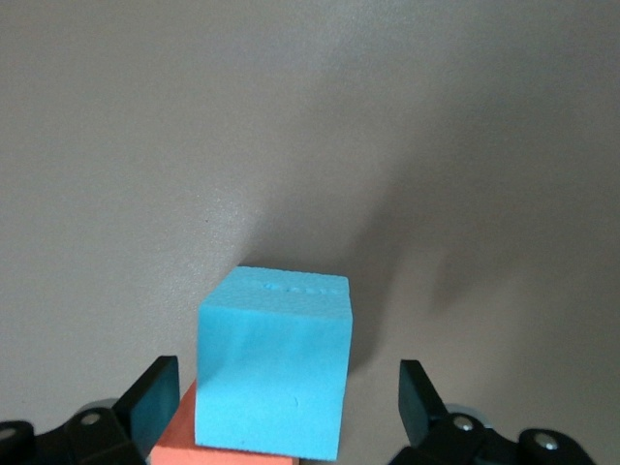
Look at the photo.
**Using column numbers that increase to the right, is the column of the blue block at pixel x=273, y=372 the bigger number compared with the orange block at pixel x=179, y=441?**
yes

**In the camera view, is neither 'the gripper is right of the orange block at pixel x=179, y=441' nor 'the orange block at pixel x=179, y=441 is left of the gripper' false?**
yes

